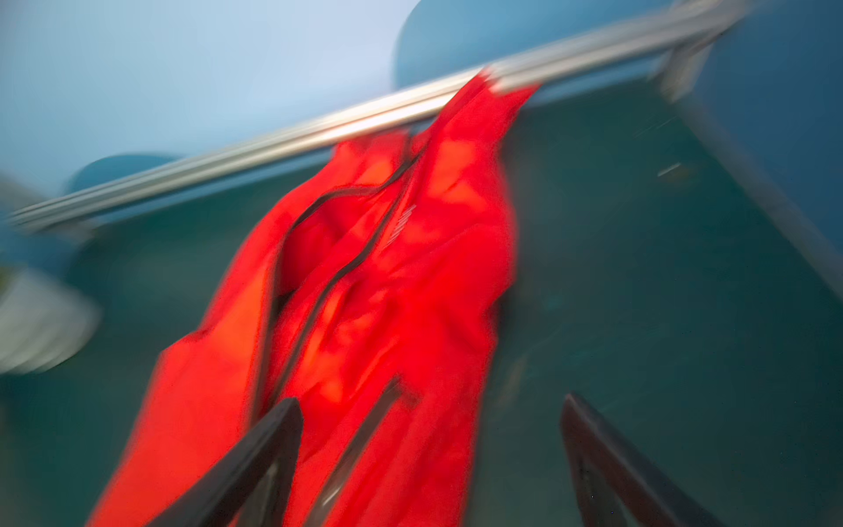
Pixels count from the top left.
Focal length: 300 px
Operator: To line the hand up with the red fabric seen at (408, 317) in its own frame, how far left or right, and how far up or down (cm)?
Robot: left: 1.2, down: 11.1
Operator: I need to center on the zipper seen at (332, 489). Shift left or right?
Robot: left
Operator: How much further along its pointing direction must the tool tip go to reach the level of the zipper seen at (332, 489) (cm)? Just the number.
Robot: 6.7
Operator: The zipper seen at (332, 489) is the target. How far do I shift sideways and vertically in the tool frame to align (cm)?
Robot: left: 7.2, down: 18.6
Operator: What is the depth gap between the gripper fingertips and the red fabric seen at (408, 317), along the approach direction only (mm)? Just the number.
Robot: 174
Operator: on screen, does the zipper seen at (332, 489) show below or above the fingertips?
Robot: below
